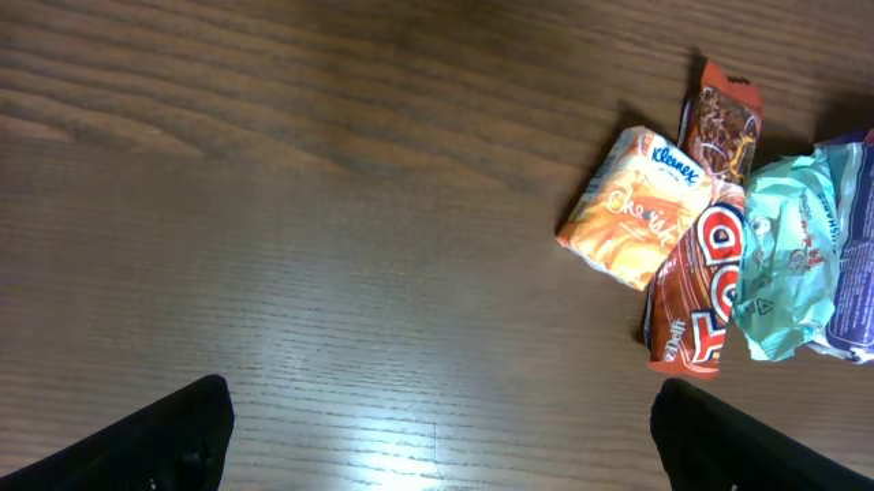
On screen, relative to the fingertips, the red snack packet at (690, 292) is higher.
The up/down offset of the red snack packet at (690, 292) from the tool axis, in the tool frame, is 61mm down.
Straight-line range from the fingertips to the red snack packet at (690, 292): 208mm.
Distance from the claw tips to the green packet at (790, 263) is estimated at 237mm.
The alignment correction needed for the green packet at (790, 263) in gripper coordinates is 189mm right and 41mm down.
